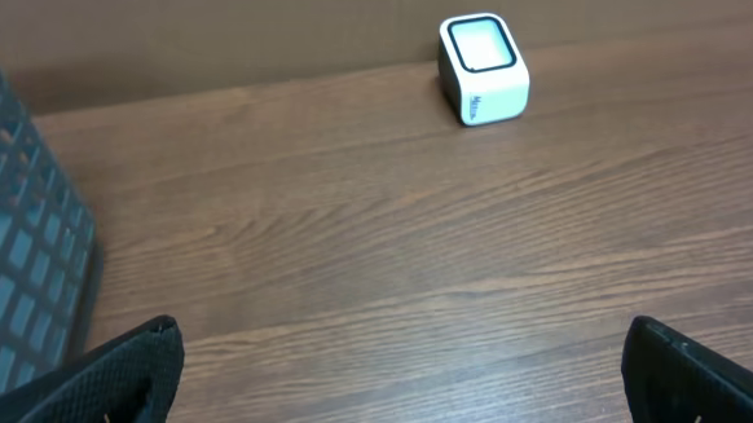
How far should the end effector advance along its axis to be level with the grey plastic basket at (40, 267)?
0.170 metres

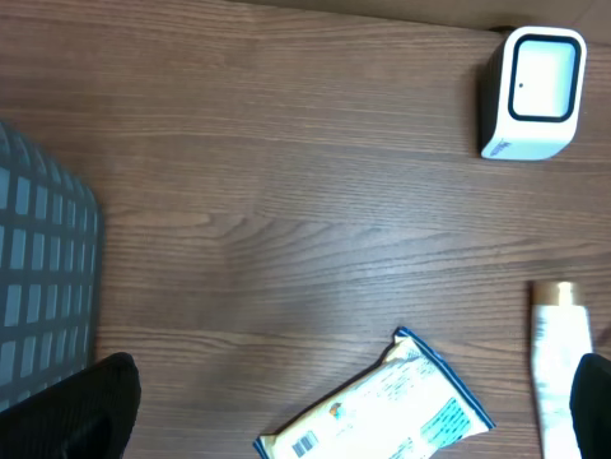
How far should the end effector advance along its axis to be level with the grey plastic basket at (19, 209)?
0.175 metres

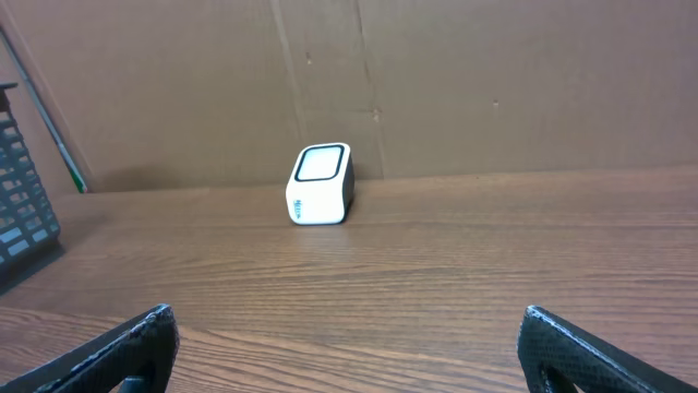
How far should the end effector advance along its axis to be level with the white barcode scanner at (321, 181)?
0.413 metres

